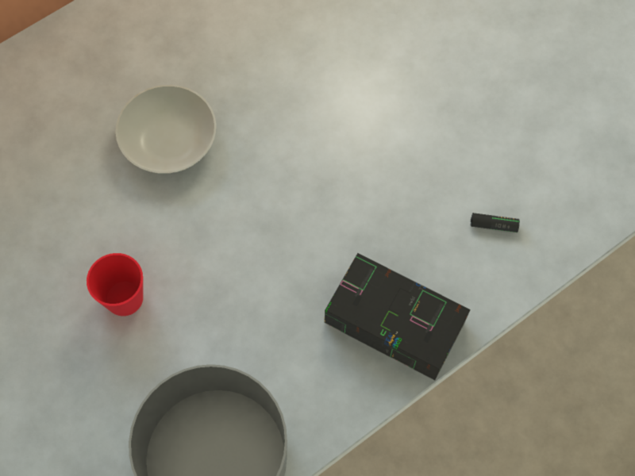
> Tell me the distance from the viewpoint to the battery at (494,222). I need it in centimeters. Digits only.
152
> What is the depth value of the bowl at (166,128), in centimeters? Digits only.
159
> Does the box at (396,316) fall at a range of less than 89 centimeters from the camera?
No
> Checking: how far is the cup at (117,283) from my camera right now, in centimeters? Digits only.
150
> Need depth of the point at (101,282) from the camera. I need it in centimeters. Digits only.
146
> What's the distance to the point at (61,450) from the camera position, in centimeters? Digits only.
141
